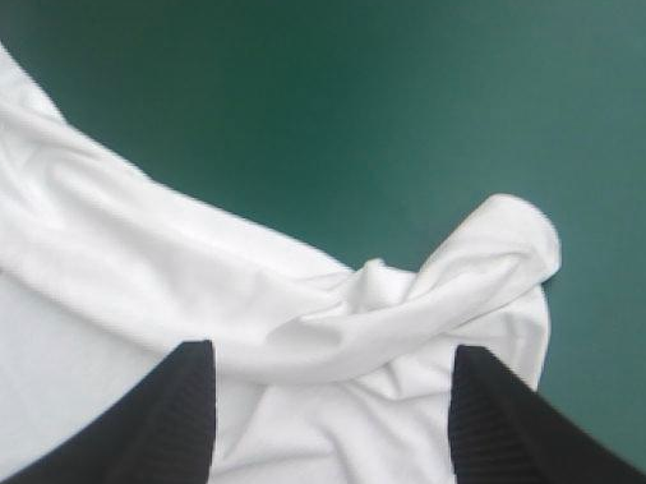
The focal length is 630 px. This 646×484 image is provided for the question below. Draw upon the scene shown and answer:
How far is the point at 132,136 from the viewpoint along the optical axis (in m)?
0.442

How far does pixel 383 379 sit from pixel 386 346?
19 mm

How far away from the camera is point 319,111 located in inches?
16.67

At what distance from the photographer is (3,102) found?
1.474 feet

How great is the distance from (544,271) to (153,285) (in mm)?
232

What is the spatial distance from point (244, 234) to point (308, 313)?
0.068 meters

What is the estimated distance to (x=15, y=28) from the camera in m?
0.497

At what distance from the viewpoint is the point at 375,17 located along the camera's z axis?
444mm

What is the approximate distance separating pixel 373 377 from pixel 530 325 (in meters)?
0.090

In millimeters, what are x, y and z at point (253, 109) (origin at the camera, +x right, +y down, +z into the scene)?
(-48, -92, 434)

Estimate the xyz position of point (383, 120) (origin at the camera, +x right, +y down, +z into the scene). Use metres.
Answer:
(0.040, -0.080, 0.413)

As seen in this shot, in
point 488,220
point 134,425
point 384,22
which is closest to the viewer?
point 134,425

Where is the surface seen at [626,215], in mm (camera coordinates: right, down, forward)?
(173, -15, 362)

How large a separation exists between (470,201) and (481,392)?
29.2 centimetres

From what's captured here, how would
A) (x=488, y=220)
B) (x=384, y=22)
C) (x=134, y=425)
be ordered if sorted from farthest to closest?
1. (x=384, y=22)
2. (x=488, y=220)
3. (x=134, y=425)

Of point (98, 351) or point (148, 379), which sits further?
point (98, 351)

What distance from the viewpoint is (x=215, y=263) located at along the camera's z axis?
391 mm

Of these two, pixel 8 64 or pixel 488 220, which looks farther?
pixel 8 64

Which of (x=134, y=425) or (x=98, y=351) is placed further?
(x=98, y=351)

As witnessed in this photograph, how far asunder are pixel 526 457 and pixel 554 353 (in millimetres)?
280

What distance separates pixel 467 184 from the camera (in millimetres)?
386

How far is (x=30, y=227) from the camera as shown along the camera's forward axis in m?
0.419

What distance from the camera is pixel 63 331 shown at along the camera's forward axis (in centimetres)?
39.5
